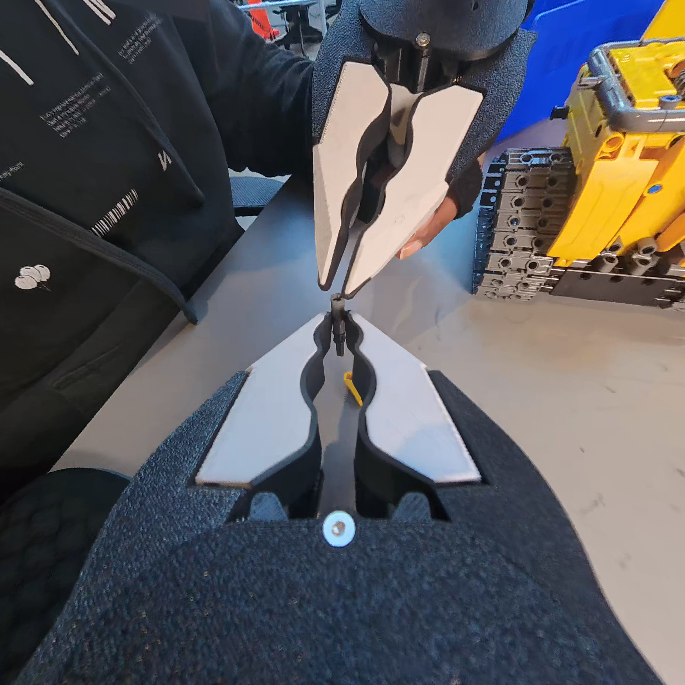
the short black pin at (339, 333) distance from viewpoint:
14.8 cm
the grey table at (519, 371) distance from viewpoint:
18.7 cm
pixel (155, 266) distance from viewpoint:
22.9 cm
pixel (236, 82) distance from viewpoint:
29.1 cm
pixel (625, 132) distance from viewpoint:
12.8 cm
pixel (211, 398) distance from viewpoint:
8.4 cm
